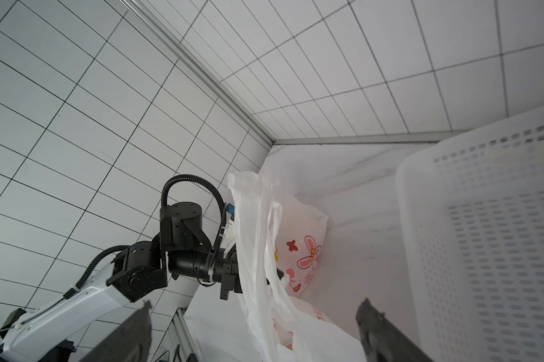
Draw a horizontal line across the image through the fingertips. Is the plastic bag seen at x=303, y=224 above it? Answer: Yes.
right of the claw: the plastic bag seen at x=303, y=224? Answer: Yes.
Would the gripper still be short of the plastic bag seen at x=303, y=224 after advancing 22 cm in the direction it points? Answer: Yes.
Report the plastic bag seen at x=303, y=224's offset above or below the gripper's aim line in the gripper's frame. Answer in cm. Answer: down 18.7
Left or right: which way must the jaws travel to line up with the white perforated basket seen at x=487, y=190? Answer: right
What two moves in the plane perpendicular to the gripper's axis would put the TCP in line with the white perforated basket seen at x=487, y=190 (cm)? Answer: right 35.9 / down 6.0
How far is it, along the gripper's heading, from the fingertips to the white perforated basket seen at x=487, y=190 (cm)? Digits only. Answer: 24.7
